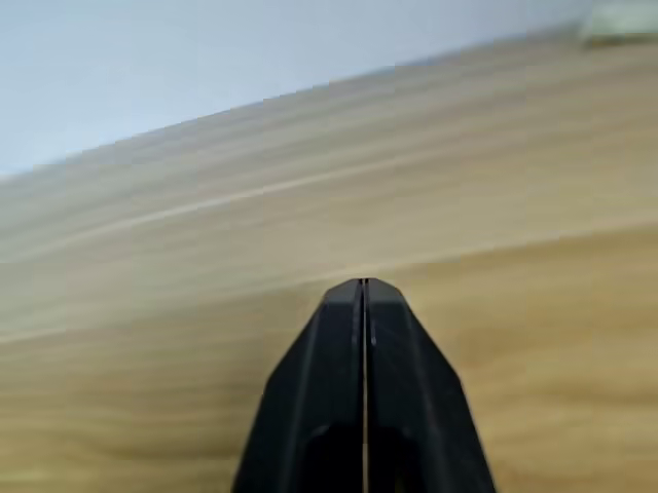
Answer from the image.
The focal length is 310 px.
Q: Is the point at x=399, y=324 in front of the point at x=352, y=281, as seen from the camera?
[A] Yes [B] No
A: [A]
Q: How much distance separates the camera from the point at x=349, y=346?
[A] 8 in [B] 15 in [C] 5 in [D] 3 in
A: [D]
Q: Report the depth value at the point at x=384, y=329.
[A] 3 in [B] 6 in
A: [A]
Q: How far is the point at x=349, y=346 away from the point at x=352, y=281 in inches? Round it.
A: 1 in
